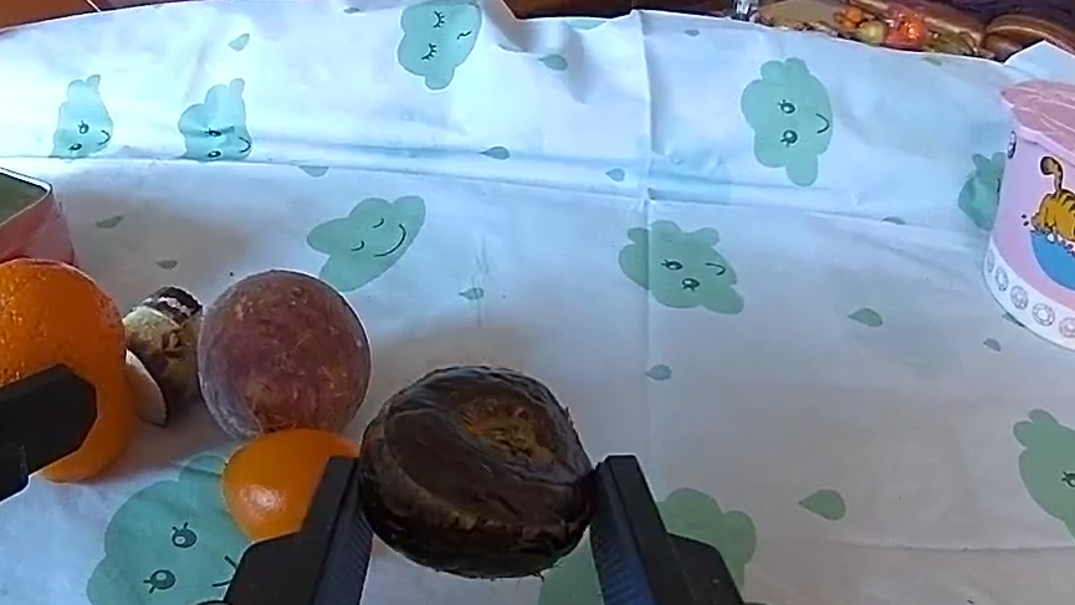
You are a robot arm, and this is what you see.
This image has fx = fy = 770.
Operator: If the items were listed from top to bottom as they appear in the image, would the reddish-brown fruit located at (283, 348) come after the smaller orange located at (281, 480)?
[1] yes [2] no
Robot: [2] no
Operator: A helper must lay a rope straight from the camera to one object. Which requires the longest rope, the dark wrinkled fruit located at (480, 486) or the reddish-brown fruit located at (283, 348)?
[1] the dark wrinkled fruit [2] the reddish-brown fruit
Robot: [2] the reddish-brown fruit
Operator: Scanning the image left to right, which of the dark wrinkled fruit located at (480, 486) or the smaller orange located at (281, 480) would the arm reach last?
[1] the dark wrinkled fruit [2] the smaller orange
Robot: [1] the dark wrinkled fruit
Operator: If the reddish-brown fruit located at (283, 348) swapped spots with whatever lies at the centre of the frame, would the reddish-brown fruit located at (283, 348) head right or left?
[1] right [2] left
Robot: [1] right
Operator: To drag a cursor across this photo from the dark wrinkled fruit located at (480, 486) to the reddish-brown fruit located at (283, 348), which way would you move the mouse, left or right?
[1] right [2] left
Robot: [2] left
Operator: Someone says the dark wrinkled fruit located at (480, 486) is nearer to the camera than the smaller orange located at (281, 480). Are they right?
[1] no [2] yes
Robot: [2] yes
